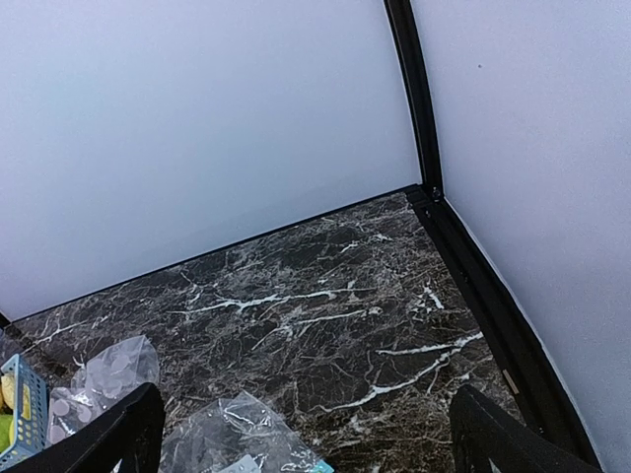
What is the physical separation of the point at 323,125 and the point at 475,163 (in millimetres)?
237

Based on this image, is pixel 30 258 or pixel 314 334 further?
pixel 30 258

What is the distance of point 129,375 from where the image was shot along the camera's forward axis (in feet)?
1.079

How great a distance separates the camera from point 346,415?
303 mm

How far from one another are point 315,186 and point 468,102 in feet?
0.959

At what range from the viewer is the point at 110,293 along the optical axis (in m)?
0.611

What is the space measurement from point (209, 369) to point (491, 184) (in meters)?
0.417

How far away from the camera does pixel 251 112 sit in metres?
0.484

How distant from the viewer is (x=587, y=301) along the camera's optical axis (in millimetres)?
212

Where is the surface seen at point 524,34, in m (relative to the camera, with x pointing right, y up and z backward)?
(0.170, 0.158, -0.193)

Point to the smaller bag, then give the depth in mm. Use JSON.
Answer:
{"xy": [237, 439], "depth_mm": 313}

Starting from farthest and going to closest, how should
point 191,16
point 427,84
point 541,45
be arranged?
1. point 427,84
2. point 191,16
3. point 541,45

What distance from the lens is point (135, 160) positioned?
507mm

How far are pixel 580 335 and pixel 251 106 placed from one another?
502 millimetres

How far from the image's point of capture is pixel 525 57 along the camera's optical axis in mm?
204

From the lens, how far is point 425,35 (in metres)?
0.382

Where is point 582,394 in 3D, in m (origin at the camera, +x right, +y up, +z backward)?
(0.258, -0.147, -0.218)

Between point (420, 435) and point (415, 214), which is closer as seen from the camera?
point (420, 435)
